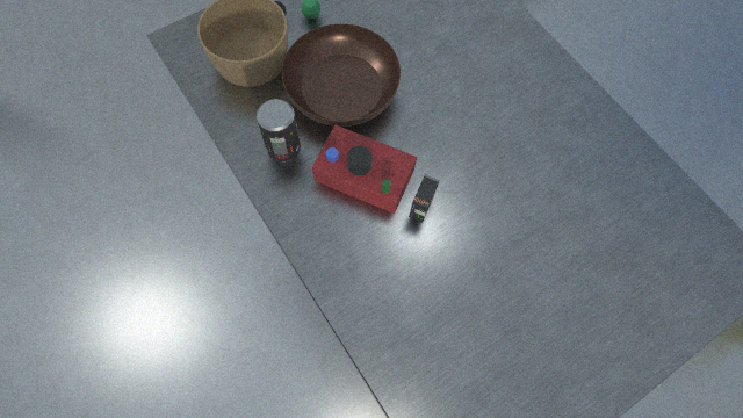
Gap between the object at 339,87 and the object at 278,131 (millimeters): 29 mm
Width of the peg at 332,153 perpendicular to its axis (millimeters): 22 mm
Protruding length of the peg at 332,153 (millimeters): 13 mm
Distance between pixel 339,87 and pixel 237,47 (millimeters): 239 mm
